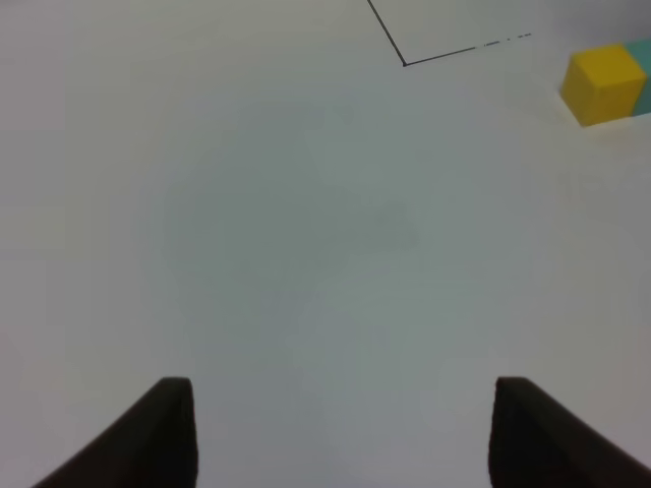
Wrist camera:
(1) In the eye-in-hand camera, how far vertically is the yellow cube from the gripper's approach line? Use centimetres.
Solution: Up: 1.1 cm.
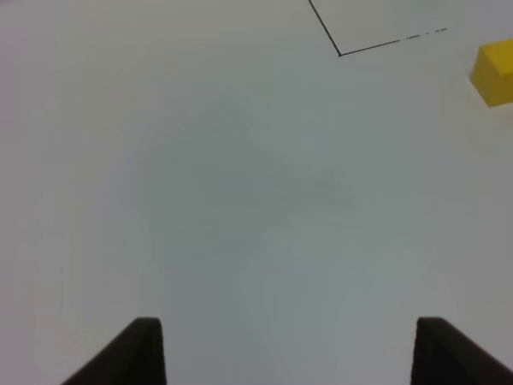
(2) In the eye-in-hand camera, how far vertically is the yellow cube from the gripper's approach line? Use centimetres.
Solution: Up: 0.9 cm.
